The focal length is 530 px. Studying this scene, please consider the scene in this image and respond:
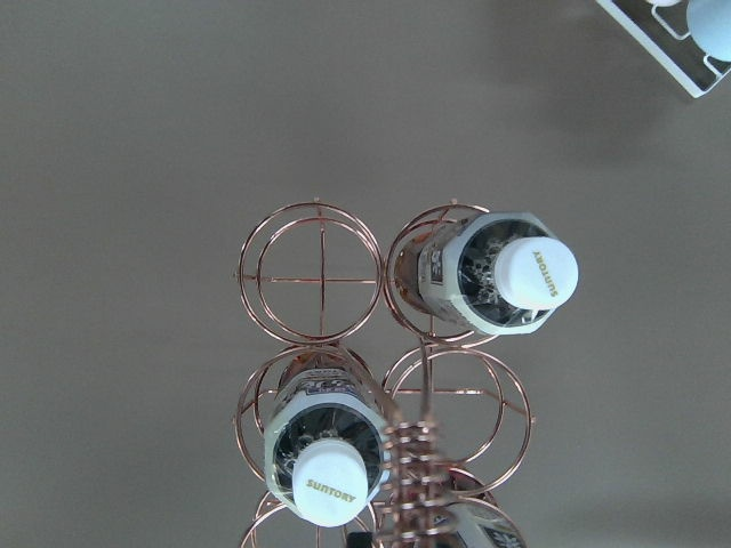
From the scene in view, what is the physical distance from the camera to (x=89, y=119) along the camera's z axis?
510mm

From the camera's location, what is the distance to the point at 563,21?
49.9 centimetres

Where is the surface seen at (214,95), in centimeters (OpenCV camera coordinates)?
(-14.5, -17.4, 50.7)

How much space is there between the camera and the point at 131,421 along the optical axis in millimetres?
512

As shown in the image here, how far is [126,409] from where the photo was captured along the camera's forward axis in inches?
20.17

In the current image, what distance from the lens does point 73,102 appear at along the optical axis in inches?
20.06

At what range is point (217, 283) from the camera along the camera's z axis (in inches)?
20.04

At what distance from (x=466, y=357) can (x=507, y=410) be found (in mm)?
64

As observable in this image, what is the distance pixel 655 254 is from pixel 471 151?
0.199m

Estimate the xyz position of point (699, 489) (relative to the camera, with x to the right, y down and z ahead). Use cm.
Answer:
(31.7, 20.2, 50.3)

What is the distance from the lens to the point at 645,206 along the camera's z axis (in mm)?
501

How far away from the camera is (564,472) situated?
1.657 feet

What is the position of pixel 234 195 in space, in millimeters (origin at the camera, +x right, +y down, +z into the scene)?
(-126, -78, 508)

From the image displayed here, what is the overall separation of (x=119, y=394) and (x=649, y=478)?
51.3 centimetres

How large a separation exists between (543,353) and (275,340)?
0.255 metres

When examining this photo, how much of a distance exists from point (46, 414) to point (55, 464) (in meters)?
0.049

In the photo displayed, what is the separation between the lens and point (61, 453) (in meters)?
0.515

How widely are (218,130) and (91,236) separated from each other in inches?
6.27
